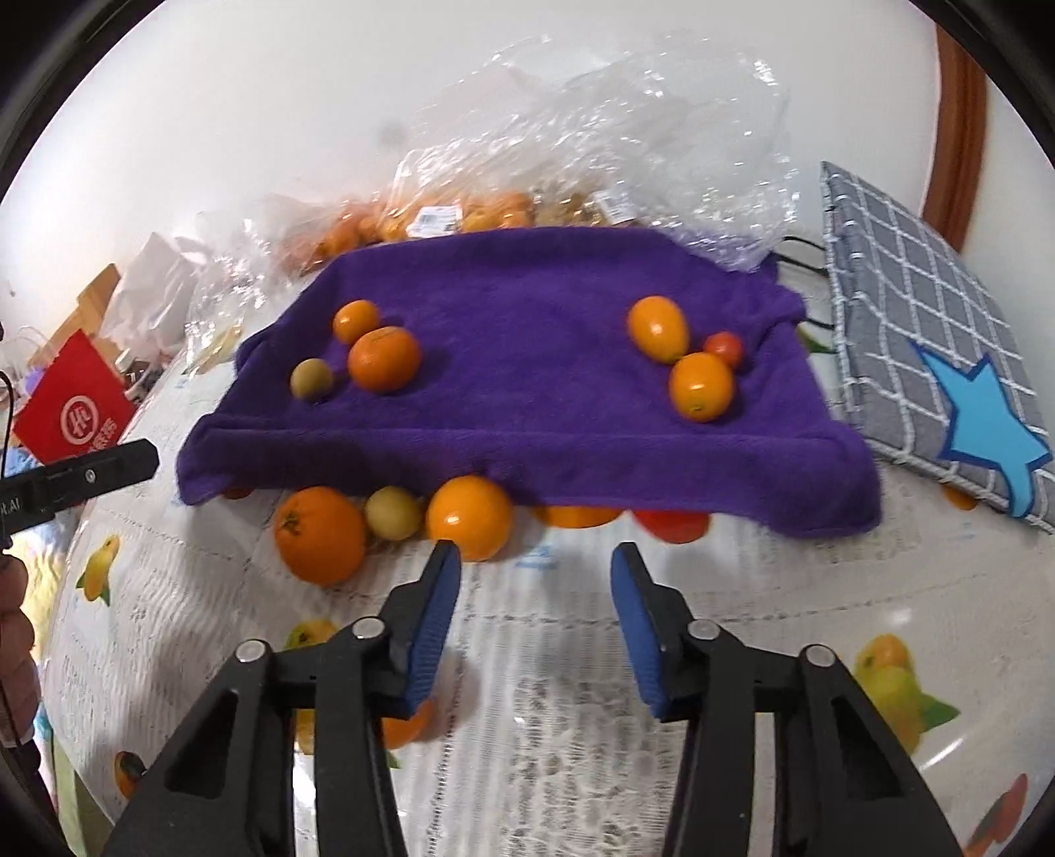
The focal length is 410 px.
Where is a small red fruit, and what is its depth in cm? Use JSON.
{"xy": [726, 346], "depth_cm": 19.5}
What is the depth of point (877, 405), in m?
0.161
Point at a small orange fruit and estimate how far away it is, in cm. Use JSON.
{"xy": [386, 355], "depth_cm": 20.7}
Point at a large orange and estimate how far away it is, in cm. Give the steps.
Location: (470, 513)
Opposite edges: (435, 493), (507, 540)
Size in pixels = sqrt((507 - 435)^2 + (540 - 493)^2) = 86 px
Physical size: about 3.3 cm
Distance = focal length * physical size / size in pixels = 410 * 3.3 / 86 = 15.7 cm
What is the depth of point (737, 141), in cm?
20.0
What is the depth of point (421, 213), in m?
0.354
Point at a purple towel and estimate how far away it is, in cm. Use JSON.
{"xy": [533, 391], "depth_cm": 21.2}
